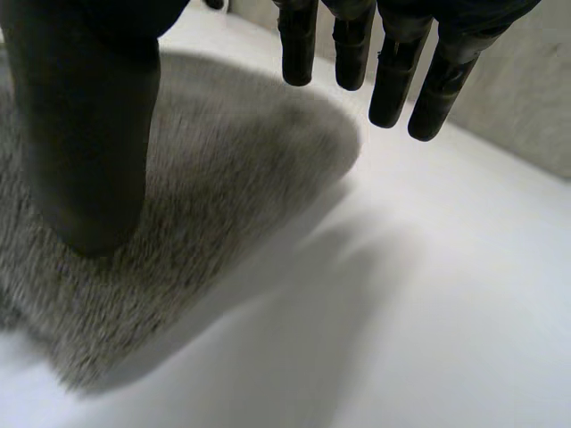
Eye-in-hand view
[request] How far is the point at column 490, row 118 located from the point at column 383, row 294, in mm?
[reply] 464
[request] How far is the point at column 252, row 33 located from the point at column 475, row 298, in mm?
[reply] 668
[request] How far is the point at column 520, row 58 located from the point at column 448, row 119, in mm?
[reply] 129
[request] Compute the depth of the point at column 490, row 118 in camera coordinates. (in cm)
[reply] 56.0
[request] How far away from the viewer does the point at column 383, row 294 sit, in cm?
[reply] 24.0
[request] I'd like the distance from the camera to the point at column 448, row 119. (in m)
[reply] 0.601
